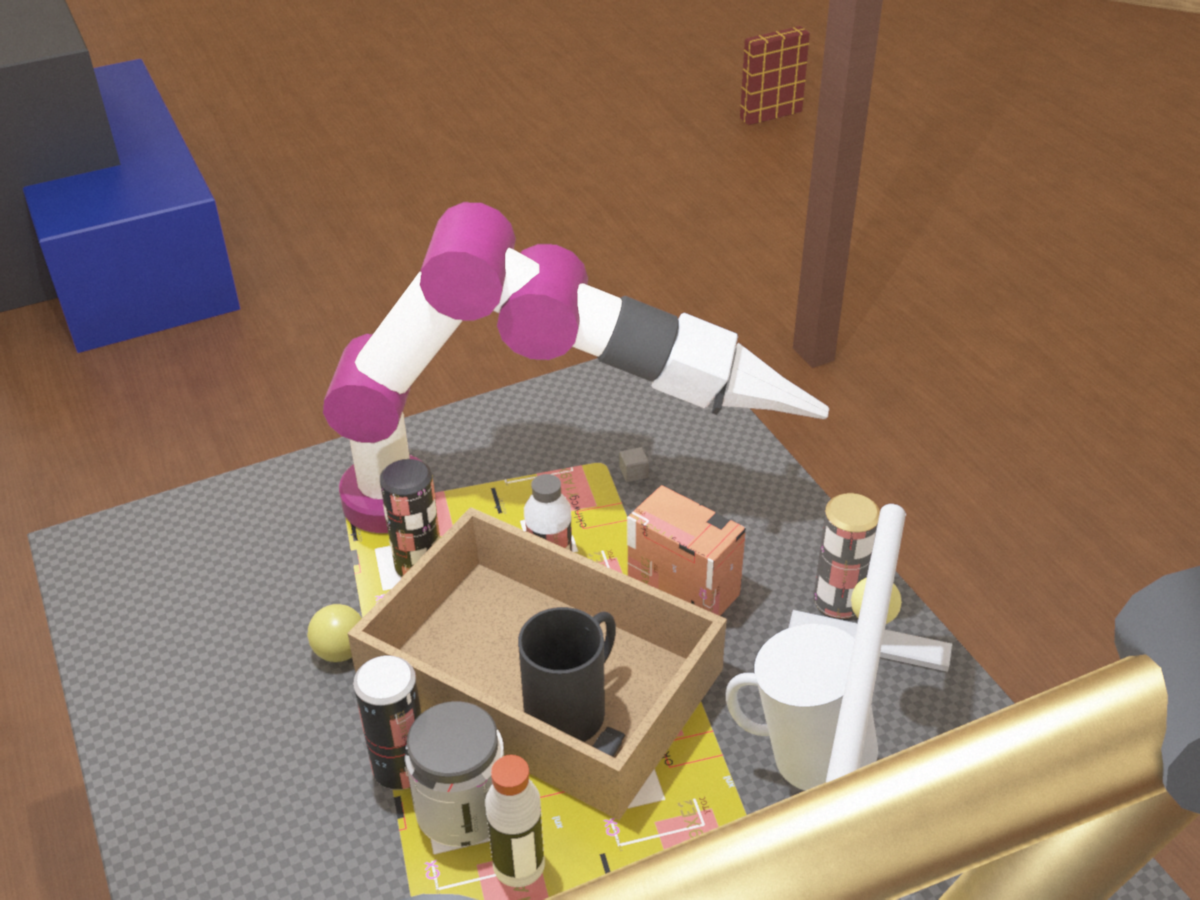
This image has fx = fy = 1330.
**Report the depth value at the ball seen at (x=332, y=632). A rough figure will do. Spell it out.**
One hundred twenty-nine centimetres

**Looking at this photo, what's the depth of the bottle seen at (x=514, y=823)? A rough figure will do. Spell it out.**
One hundred eight centimetres

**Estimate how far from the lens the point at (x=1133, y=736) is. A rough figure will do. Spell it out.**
Sixty-three centimetres

